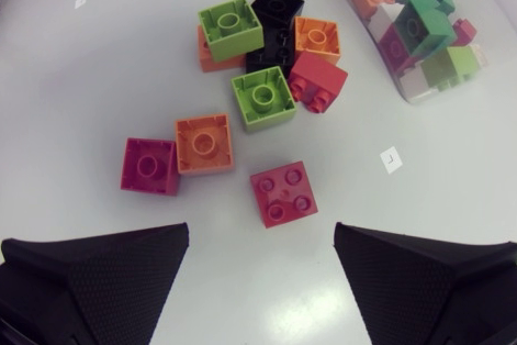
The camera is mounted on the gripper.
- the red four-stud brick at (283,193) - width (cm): 3.2
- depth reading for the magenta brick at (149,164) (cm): 14.0
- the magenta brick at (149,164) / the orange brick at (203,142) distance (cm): 3.6
